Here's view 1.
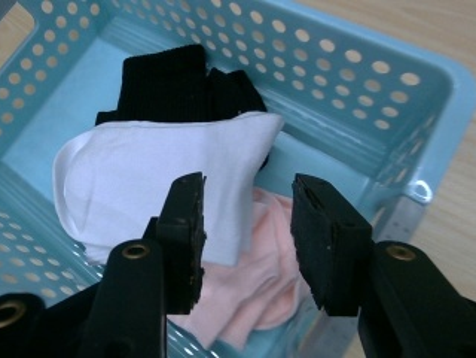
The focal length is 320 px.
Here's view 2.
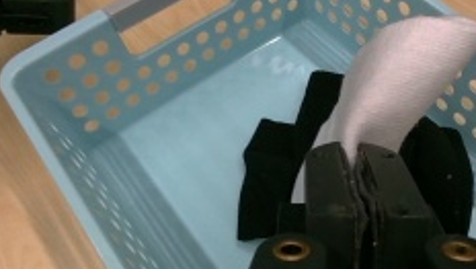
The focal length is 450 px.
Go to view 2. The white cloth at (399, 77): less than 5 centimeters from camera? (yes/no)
no
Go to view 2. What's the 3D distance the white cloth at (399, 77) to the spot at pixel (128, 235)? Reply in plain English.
The distance from the white cloth at (399, 77) to the spot at pixel (128, 235) is 17.3 centimeters.
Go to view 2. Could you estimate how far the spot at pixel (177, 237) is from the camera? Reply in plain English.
The spot at pixel (177, 237) sits 27.2 centimeters from the camera.
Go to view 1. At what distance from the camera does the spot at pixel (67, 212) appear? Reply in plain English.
By my estimate, the spot at pixel (67, 212) is 21.8 centimeters from the camera.
